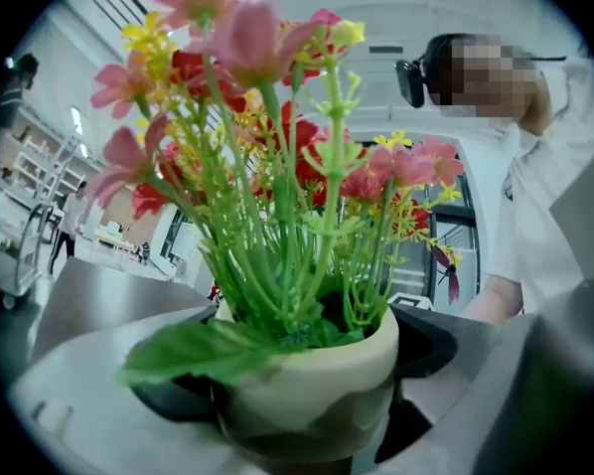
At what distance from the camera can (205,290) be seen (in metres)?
2.605

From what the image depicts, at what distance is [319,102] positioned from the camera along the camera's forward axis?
2825 millimetres

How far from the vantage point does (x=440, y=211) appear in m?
1.967

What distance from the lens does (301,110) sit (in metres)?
3.027

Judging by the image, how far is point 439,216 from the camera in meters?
1.983

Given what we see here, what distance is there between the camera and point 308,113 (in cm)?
299.8

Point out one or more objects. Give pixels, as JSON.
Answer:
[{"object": "broad green leaf", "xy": [200, 353]}, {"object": "cream ceramic flower pot", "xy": [314, 383]}]

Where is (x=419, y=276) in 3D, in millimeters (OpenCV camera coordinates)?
(1895, 619, 1887)

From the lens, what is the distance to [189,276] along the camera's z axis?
8.628 ft

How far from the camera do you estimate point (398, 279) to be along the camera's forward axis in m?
2.030

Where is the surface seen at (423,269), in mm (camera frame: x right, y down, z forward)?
(1974, 515, 1890)
